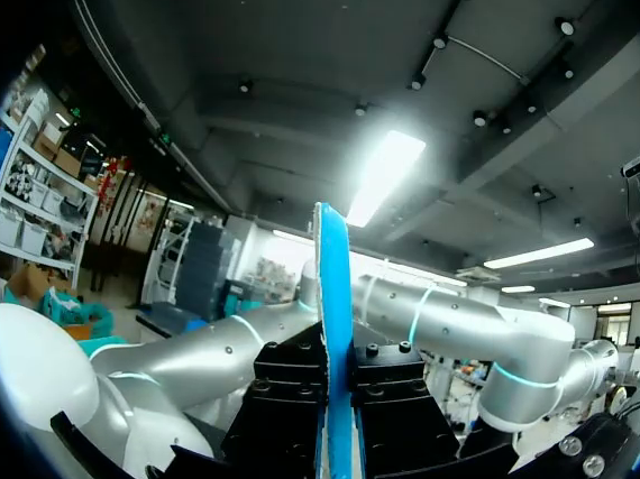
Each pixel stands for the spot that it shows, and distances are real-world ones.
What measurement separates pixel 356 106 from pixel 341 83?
279mm

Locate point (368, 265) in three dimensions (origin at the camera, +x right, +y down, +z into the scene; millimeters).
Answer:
(947, 505, 4536)

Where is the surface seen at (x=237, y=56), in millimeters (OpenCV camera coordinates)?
(-847, -1768, 1697)

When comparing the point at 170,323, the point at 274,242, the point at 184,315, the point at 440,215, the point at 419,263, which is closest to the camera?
the point at 170,323

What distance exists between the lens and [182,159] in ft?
9.997

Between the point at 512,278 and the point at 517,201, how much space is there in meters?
2.838

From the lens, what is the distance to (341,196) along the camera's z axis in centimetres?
348.7

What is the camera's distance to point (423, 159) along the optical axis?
2.256 meters

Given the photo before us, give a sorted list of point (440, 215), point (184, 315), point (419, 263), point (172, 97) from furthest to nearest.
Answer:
point (419, 263) → point (440, 215) → point (172, 97) → point (184, 315)

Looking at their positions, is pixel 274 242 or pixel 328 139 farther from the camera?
pixel 274 242

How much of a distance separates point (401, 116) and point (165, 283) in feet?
14.140

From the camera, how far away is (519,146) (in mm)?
1213

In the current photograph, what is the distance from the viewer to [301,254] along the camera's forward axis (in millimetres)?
4637

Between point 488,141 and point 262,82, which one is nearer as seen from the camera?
point 488,141

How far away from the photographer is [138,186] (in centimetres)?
315.0

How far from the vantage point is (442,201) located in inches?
99.34

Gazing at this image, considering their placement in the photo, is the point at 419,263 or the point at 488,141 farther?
the point at 419,263

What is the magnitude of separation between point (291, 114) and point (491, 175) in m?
2.119

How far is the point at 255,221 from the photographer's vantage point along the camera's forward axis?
4.754 meters

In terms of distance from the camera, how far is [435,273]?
4385mm

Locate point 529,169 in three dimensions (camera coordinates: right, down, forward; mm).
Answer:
(2274, -774, 1755)

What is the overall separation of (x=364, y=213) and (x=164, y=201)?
3.698 metres

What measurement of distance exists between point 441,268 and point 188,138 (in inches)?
192.65
